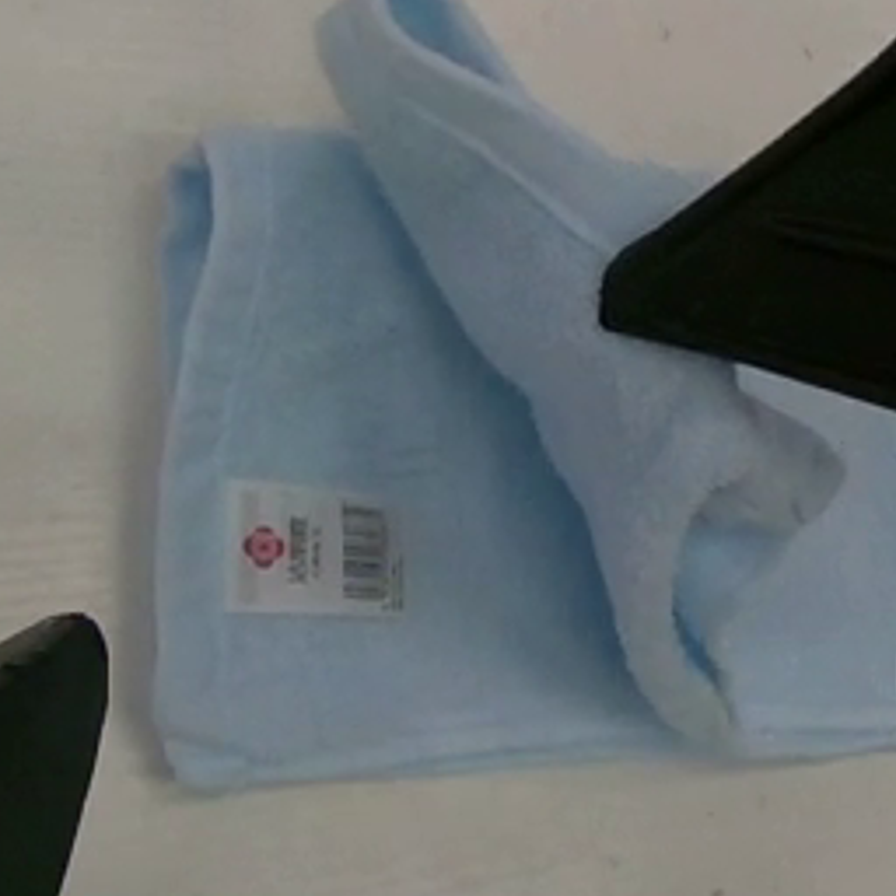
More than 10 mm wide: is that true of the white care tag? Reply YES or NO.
YES

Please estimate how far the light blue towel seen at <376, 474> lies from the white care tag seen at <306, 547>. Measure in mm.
Straight line: 26 mm.

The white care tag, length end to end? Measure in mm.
I'd guess 43 mm.

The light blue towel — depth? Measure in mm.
The light blue towel sits about 340 mm away.

